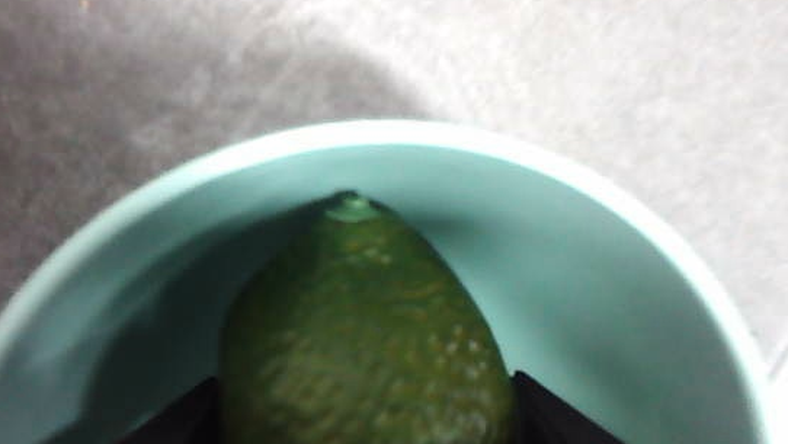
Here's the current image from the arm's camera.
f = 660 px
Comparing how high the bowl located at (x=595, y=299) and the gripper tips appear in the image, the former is higher.
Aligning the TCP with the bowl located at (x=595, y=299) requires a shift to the right.
